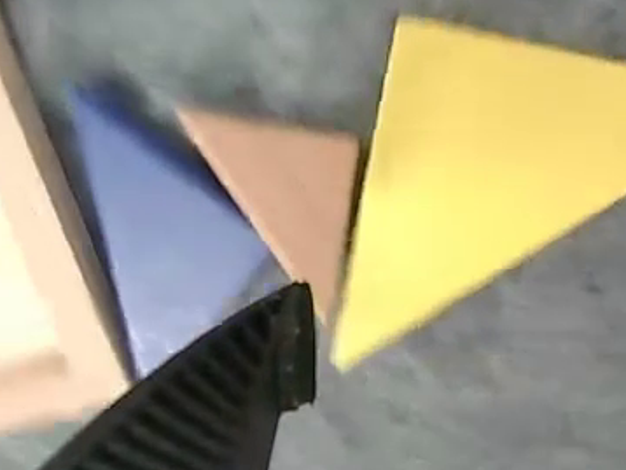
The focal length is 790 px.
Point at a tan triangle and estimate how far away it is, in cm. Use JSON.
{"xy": [284, 187], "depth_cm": 15.2}
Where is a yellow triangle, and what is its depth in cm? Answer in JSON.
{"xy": [502, 161], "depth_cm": 14.9}
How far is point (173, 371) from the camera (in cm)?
10.5
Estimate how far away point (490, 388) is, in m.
0.17
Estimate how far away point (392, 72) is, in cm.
14.5
